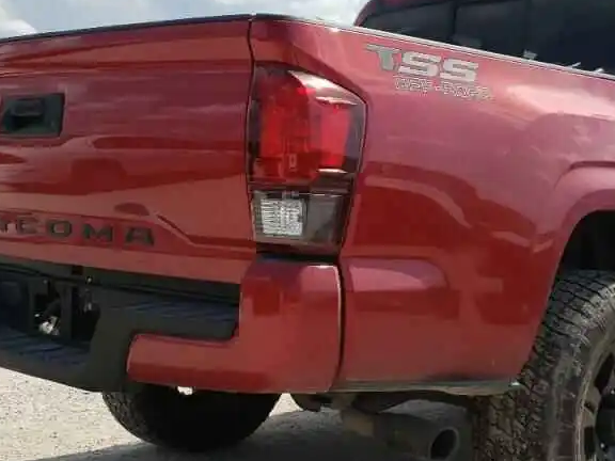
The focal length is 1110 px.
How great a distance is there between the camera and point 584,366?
3.27 meters

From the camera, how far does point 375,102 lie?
2761 mm

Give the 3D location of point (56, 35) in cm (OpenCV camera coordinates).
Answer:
(-73, -56, 326)

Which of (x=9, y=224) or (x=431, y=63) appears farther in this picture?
(x=9, y=224)

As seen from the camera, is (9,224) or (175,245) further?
(9,224)

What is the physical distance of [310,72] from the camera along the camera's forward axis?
268cm

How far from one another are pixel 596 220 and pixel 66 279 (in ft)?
5.67

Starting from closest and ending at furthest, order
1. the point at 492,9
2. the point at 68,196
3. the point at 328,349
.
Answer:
the point at 328,349 < the point at 68,196 < the point at 492,9

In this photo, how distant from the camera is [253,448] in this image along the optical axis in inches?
198

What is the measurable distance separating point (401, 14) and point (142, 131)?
2.21m

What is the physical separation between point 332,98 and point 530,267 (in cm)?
84

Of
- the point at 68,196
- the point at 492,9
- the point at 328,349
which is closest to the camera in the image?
the point at 328,349

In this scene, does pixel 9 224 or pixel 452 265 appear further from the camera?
pixel 9 224

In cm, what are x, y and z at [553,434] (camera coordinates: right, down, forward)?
(72, 60, 320)

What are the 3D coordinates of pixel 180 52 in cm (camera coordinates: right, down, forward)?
(-33, -46, 289)

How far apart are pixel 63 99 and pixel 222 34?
0.67m

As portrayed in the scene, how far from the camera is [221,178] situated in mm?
2782

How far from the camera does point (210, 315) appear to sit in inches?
111

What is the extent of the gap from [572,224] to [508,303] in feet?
1.17

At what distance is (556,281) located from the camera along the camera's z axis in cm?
341

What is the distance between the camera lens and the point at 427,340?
9.55 feet

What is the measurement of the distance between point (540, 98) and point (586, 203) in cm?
35

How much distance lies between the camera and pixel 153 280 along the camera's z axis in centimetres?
310
